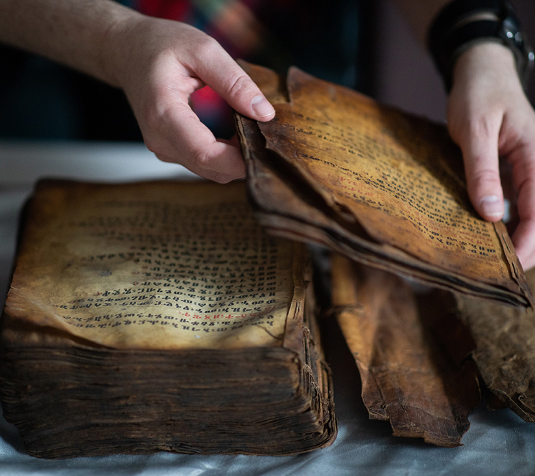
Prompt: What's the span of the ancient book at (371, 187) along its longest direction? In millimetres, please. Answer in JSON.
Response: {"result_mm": 234}

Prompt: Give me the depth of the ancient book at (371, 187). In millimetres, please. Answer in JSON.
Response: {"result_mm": 441}

